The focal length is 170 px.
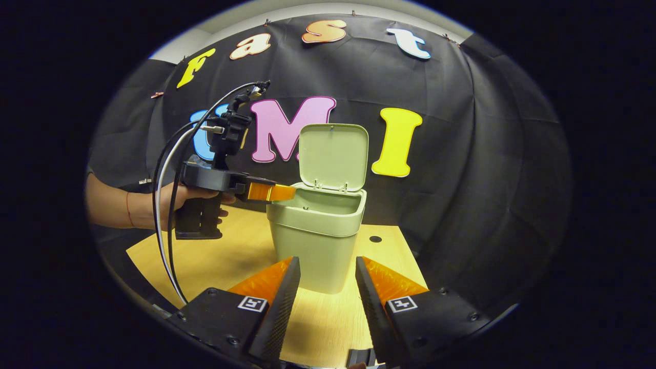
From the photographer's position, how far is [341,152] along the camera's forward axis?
1.374 feet

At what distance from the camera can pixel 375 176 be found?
625mm

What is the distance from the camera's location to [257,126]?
58.9 centimetres

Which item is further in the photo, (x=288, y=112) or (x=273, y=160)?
(x=273, y=160)

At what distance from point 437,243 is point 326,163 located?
68.9 cm

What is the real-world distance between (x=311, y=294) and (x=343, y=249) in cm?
20.9

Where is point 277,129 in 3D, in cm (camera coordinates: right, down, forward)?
(-20.1, -26.8, 58.8)

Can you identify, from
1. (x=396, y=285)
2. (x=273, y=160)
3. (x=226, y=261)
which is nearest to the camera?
(x=396, y=285)

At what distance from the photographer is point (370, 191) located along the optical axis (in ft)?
2.179

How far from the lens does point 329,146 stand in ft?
1.386

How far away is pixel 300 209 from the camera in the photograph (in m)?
0.285

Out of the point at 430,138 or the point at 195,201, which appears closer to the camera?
the point at 195,201

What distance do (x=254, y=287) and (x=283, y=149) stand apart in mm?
610

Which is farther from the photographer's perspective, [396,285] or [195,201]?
[195,201]

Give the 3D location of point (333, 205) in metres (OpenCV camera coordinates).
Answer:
(0.018, 0.053, 0.492)

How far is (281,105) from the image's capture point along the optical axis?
542 millimetres

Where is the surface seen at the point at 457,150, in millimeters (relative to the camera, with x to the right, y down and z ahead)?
(548, -187, 516)

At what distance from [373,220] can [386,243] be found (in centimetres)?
15.2

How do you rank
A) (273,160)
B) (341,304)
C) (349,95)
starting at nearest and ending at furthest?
(341,304), (349,95), (273,160)

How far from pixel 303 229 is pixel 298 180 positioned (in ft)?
1.366

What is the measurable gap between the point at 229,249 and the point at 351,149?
0.549m

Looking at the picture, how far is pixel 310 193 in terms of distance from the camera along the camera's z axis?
48.5cm

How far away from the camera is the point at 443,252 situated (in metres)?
0.576
